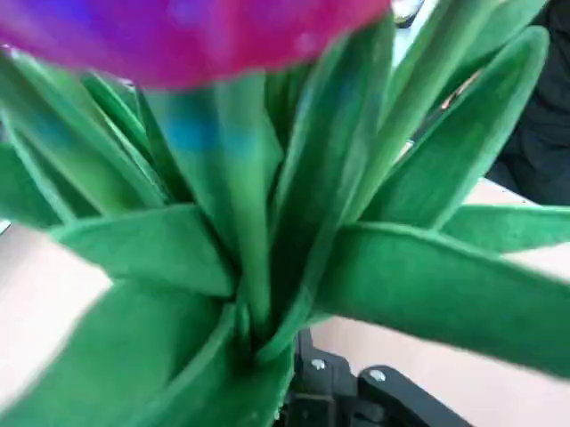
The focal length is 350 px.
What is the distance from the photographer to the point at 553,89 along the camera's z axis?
0.86m

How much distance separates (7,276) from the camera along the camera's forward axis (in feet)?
1.50

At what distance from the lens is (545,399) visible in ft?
1.58

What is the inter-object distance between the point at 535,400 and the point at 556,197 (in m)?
0.76

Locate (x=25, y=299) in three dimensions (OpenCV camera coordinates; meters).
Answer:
(-0.345, 0.108, 0.449)

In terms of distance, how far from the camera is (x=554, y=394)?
1.595 ft

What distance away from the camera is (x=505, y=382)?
0.48 m

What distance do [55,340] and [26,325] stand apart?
44 mm

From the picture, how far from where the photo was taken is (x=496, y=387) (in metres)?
0.48

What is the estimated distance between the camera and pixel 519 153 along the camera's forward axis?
1.05 metres

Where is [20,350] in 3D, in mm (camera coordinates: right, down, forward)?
(-333, 166, 425)

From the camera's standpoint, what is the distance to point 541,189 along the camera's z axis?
103.7cm

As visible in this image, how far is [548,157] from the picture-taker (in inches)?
39.43

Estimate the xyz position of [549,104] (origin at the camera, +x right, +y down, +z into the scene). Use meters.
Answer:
(0.683, -0.295, 0.892)
